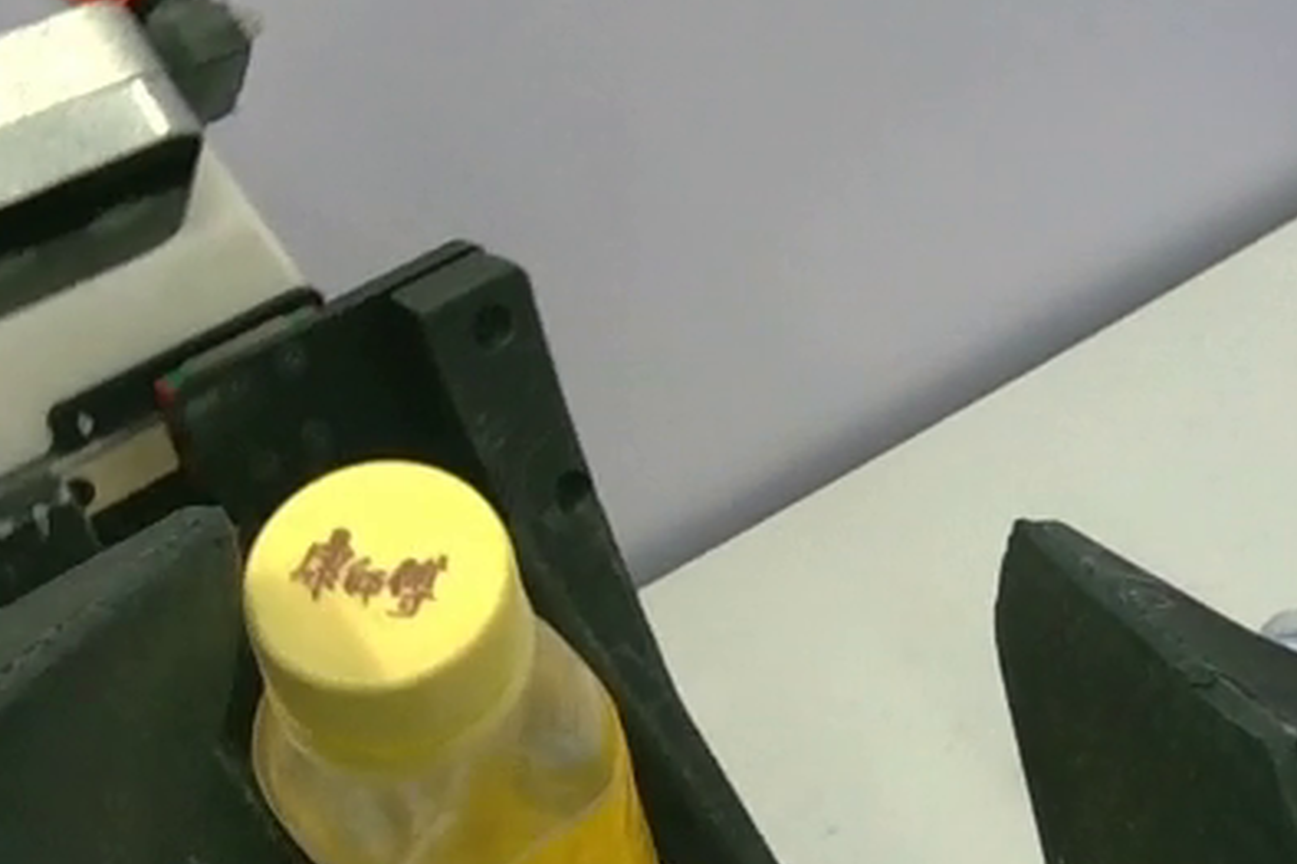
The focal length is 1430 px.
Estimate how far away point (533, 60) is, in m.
0.65
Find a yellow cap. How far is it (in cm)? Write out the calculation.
Location: (389, 606)
Edge pixels: (345, 471), (432, 757)
Size in the image = √((432 − 345)² + (757 − 471)²) = 299 px
True size ≈ 3.3 cm
Distance from the camera = focal length × true size ÷ size in the image = 1430 × 3.3 ÷ 299 = 15.8 cm
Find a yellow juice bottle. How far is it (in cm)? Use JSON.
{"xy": [444, 773], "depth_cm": 16.1}
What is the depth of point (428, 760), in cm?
15.8
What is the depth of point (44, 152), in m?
0.19
